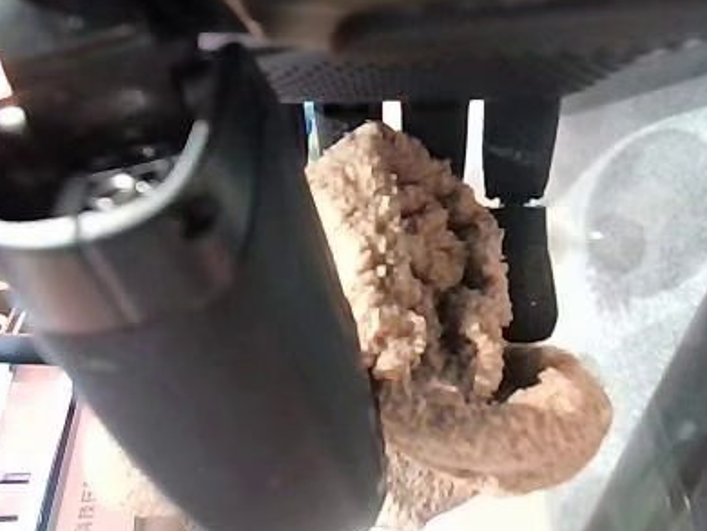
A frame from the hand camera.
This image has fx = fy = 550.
depth of point 515,124 relative to point 160,19, how much more
approximately 6.3 cm
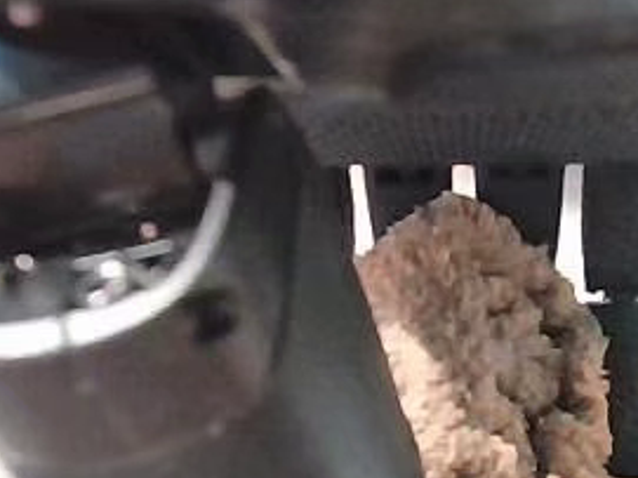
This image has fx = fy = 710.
depth of point 615,210 relative to point 316,304, how much more
approximately 5.8 cm
